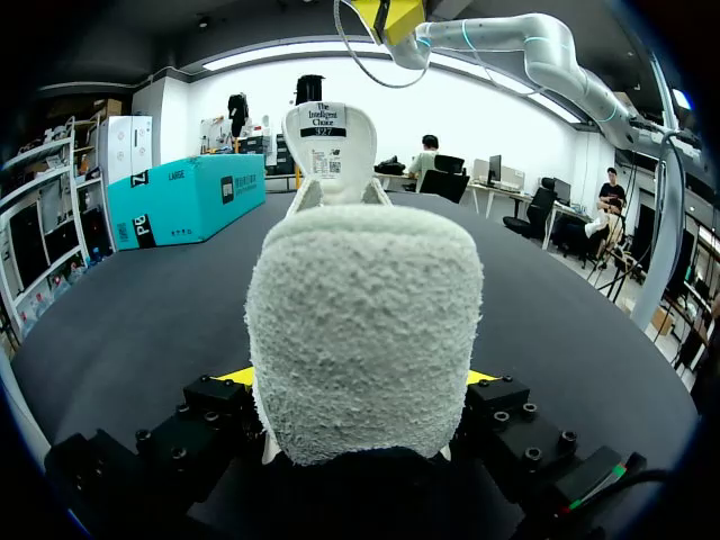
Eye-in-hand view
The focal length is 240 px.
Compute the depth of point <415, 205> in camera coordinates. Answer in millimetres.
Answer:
It's roughly 693 millimetres from the lens.
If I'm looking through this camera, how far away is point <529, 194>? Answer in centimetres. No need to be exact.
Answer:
The depth is 305 centimetres.
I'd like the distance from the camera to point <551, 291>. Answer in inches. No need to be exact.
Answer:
Maybe 10 inches.
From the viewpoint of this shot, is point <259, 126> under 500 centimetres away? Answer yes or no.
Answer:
Yes
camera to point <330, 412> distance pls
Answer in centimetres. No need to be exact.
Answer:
Roughly 5 centimetres from the viewpoint.
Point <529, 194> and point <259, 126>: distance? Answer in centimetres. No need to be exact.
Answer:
~427 centimetres
